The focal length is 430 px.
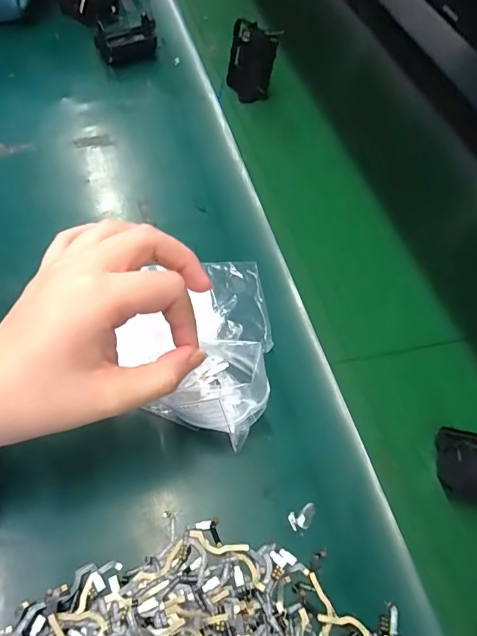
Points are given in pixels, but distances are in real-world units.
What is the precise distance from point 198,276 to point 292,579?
191 mm

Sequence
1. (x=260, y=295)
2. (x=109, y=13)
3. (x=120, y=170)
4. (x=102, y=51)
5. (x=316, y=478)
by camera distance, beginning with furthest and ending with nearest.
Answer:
(x=109, y=13) → (x=102, y=51) → (x=120, y=170) → (x=260, y=295) → (x=316, y=478)

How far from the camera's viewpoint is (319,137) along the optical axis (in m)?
0.612

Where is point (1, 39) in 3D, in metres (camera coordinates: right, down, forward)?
(-0.315, -0.361, 0.593)

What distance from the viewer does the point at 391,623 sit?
23.9 centimetres

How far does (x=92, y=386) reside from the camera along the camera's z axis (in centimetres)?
19.1

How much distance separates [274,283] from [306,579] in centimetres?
23.3

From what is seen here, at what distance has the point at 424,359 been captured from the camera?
0.362 m

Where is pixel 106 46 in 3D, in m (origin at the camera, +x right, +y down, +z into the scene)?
(-0.162, -0.321, 0.549)

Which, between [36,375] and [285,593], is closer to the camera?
[36,375]

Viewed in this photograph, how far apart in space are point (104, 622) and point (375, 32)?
0.853 m

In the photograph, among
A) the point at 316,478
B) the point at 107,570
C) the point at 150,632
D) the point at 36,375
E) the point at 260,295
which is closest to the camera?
the point at 36,375

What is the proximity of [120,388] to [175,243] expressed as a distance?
0.084 metres

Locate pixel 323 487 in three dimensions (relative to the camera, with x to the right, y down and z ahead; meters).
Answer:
(0.057, 0.116, 0.282)

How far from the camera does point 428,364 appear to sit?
0.360 m

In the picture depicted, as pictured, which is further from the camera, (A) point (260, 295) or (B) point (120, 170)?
(B) point (120, 170)

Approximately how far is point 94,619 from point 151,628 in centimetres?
3.3

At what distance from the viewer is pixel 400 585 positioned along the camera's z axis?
252 millimetres

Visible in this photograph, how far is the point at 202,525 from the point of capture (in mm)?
258

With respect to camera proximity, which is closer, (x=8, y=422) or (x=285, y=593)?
(x=8, y=422)

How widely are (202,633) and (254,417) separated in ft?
0.420

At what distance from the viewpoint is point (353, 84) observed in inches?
31.45

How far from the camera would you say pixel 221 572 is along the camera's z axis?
242 mm
